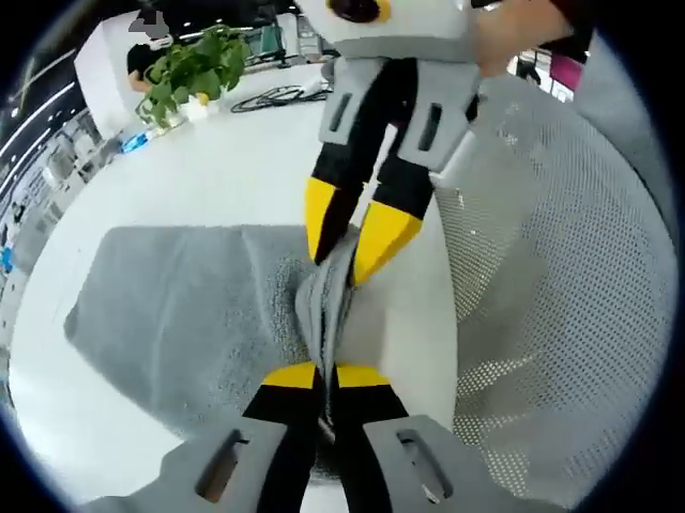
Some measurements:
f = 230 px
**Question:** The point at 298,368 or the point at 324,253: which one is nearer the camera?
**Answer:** the point at 298,368

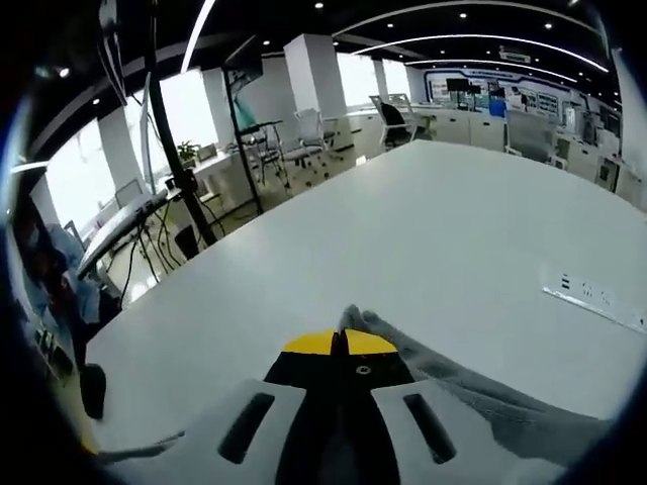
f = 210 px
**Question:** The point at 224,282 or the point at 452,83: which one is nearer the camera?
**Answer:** the point at 224,282

